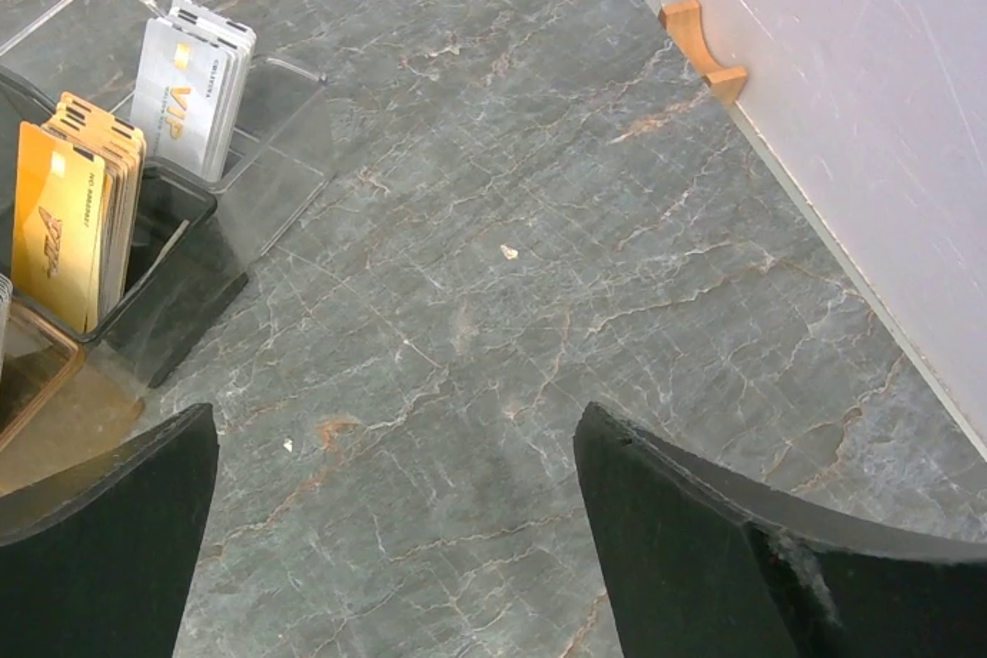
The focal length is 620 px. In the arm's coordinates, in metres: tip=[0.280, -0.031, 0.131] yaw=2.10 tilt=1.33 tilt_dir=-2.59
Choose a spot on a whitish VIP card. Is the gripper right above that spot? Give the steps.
Whitish VIP card: pixel (183, 63)
Where the gripper would land: (418, 512)
Offset right in the image ~ -0.111 m
Offset up in the image ~ 0.208 m
Image right, in the arm's axes = (cos(yaw), sin(yaw)) = (cos(2.10), sin(2.10)) = (-0.505, 0.863)
Image up, in the arm's axes = (-sin(yaw), cos(yaw)) = (-0.863, -0.505)
Move = offset right * image right + offset up * image up = -0.111 * (-0.505, 0.863) + 0.208 * (-0.863, -0.505) = (-0.123, -0.201) m
Goal = tip + move = (0.280, -0.031) + (-0.123, -0.201) = (0.157, -0.232) m
Distance to move = sqrt((-0.123)**2 + (-0.201)**2) = 0.236 m
Lined up (within 0.02 m)? 0.236 >= 0.02, so no
